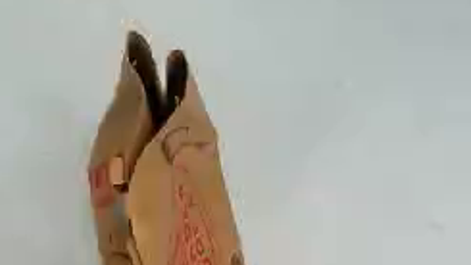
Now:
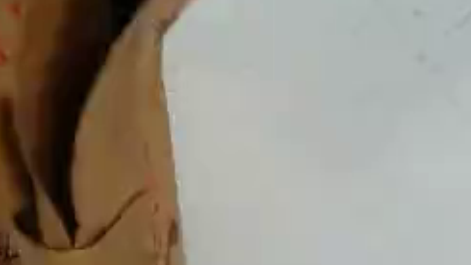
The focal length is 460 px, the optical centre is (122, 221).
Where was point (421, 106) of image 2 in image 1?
[308, 164]
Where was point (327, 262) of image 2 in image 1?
out of view
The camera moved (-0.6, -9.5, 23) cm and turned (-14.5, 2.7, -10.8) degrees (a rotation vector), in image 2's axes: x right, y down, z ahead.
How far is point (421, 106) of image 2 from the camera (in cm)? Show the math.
Match in image 1: (308, 164)
Lens distortion: small
Without the rotation = (308, 164) rotated by (14.5, -2.7, 10.8) degrees = (312, 79)
Shift in x = 312 − 421 = -109 px
Pixels from centre = 312 − 122 = 190 px
Depth = (focal length × move right − pixels from centre × move ahead) / shift = (460 × (-0.6) − 190 × 23) / (-109) = (-276 − 4370) / (-109) = -4646 / (-109) = 42.6 cm
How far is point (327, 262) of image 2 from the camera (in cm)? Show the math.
Match in image 1: out of view, so can't triangulate
Depth by eye ≈ 45.0 cm
